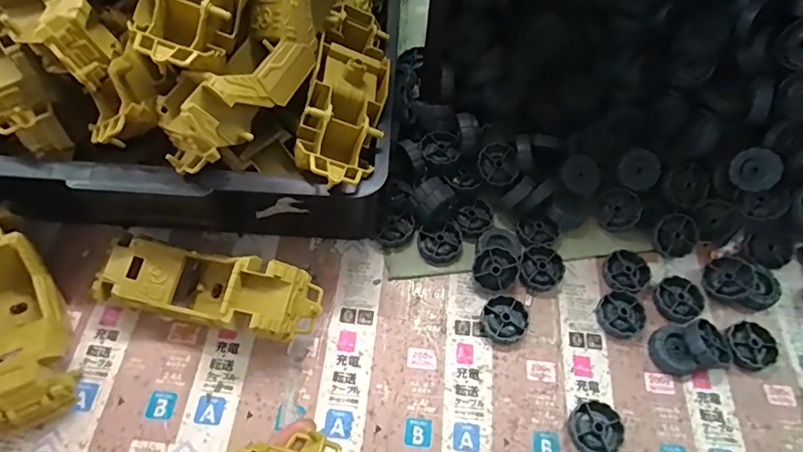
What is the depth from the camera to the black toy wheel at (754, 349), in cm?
41.0
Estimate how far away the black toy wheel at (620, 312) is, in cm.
41.9
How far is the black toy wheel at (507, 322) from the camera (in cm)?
41.4
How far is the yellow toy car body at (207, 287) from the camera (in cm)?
38.1
